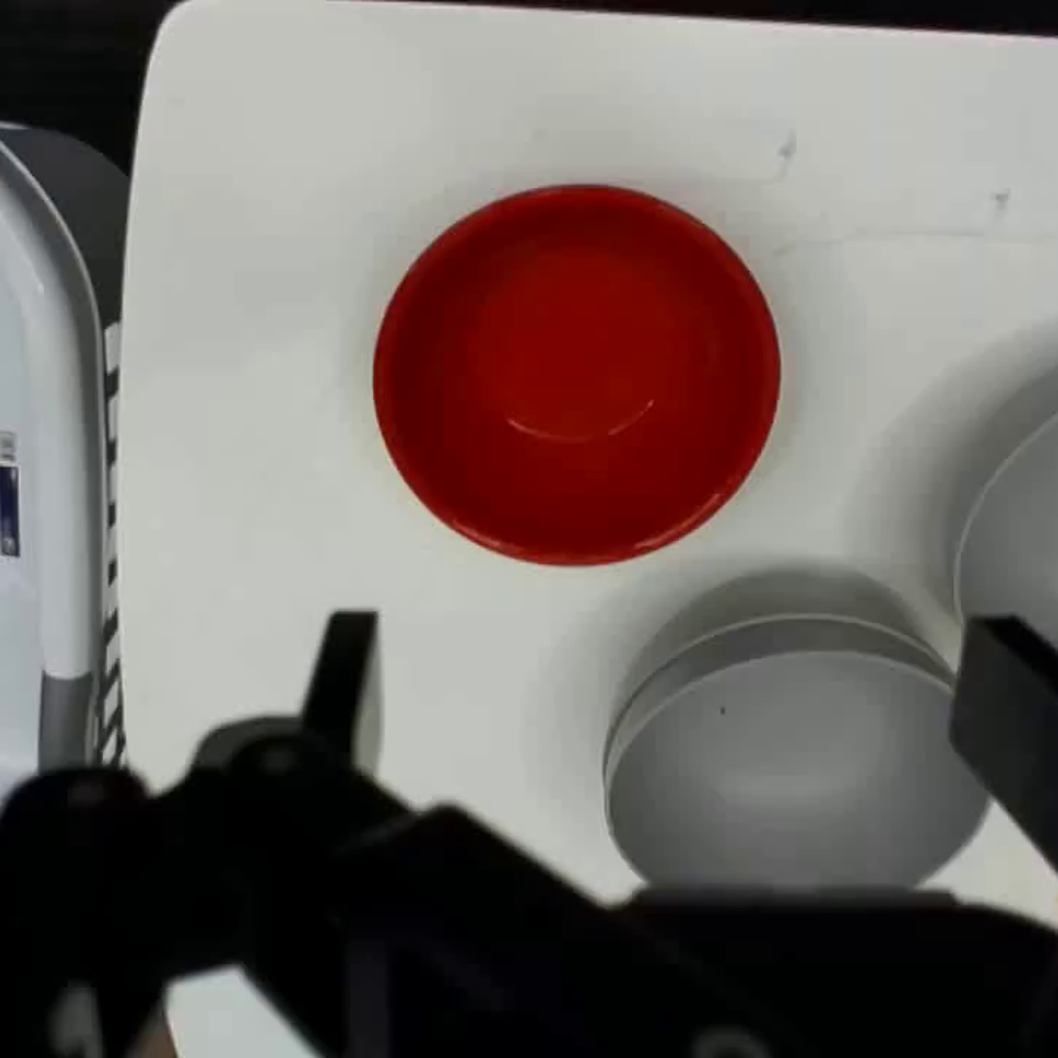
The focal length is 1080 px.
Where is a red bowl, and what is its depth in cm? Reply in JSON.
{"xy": [575, 343], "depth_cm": 48.2}
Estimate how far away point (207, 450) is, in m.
0.525
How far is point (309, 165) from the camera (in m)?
0.457
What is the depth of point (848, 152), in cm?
43.7
